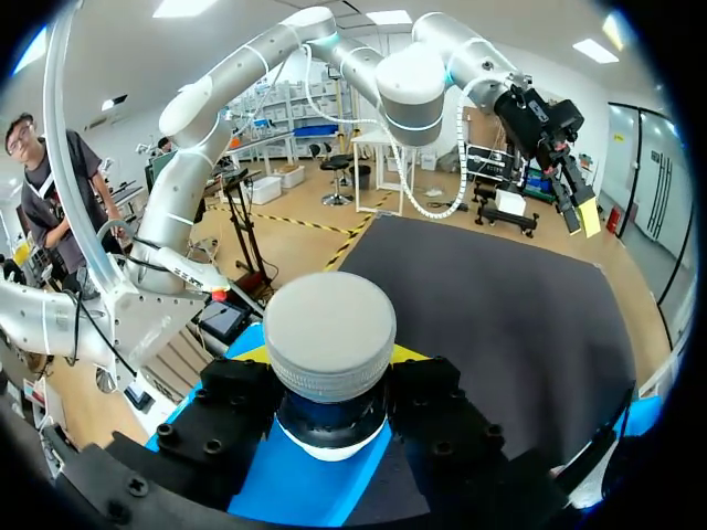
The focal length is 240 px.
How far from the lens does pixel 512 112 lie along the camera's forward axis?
0.576ft

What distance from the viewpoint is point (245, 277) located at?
1.40 metres

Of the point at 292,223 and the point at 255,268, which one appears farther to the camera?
the point at 292,223

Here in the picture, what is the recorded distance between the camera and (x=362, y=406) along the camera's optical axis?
78 mm

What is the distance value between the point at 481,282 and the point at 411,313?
5.99 inches

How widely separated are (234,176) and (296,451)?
1.10 meters

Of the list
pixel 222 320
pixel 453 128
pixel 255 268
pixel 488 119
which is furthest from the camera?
pixel 453 128

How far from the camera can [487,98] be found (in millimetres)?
196

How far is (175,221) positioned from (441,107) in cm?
50.4

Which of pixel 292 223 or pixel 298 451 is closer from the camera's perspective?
pixel 298 451

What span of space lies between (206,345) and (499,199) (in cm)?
252.7

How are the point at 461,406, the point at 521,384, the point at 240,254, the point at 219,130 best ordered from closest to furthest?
1. the point at 461,406
2. the point at 521,384
3. the point at 219,130
4. the point at 240,254

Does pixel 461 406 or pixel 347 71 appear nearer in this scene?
pixel 461 406

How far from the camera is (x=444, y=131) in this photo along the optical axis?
3.20 meters

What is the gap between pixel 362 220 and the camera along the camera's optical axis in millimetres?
2090

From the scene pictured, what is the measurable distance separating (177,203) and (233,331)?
0.57m

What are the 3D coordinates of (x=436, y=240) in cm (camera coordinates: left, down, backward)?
(-20.2, -3.9, -46.2)

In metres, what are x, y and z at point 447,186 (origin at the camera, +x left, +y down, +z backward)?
(-1.422, -0.964, -2.769)

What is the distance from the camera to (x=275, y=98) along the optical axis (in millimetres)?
3716

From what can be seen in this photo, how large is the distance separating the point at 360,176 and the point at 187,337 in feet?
8.12

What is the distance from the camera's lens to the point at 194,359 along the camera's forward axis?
0.44 metres

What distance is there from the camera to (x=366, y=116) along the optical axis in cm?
358.5

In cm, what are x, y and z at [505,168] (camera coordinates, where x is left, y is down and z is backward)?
(-166.3, -91.3, -180.1)
